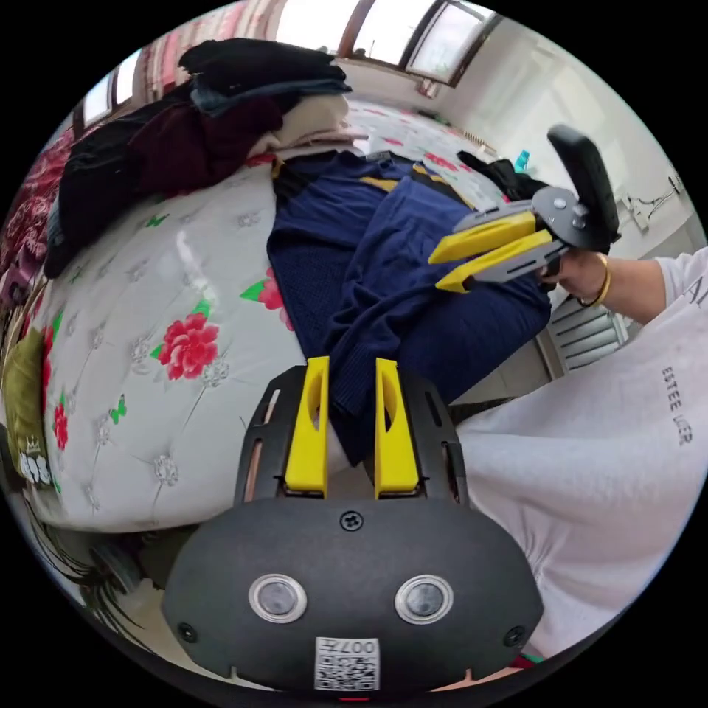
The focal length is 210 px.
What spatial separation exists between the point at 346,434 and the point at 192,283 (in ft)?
1.075

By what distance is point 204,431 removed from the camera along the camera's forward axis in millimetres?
209

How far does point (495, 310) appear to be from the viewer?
35.2 centimetres

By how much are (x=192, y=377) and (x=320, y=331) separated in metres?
0.184

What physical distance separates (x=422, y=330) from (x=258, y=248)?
29.5cm

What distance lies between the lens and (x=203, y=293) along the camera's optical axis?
0.256 meters

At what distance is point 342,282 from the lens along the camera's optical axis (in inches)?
11.82

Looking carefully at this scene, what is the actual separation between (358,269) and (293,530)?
32.3 centimetres

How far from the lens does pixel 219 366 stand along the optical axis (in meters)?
0.234

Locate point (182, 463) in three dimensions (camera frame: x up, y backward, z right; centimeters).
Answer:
(-13.2, -19.0, -22.4)

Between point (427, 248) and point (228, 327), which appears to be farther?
point (427, 248)

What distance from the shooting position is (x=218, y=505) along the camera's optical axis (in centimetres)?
19.5

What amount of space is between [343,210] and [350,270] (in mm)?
151

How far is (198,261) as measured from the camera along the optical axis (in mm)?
267

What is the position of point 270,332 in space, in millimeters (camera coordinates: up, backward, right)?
(37, -261, -115)

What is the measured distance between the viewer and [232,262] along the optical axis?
279mm

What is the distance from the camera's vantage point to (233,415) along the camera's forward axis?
222mm

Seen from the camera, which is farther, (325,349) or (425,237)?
(425,237)

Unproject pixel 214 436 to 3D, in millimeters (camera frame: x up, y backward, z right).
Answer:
(-93, -210, -174)

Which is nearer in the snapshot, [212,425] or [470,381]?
[212,425]

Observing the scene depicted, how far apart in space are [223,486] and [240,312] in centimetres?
23.3
